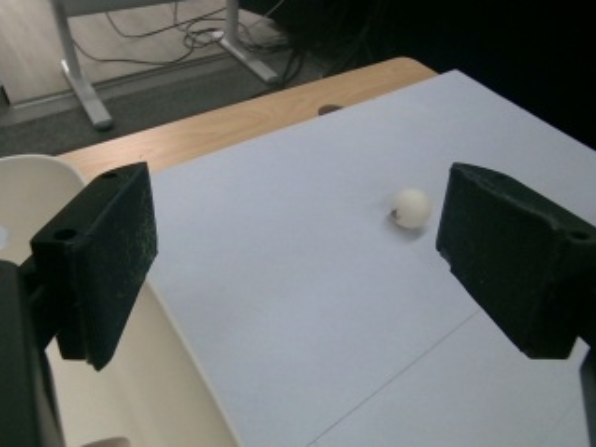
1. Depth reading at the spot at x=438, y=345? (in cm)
About 34.0 centimeters
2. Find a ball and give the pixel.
x=412, y=207
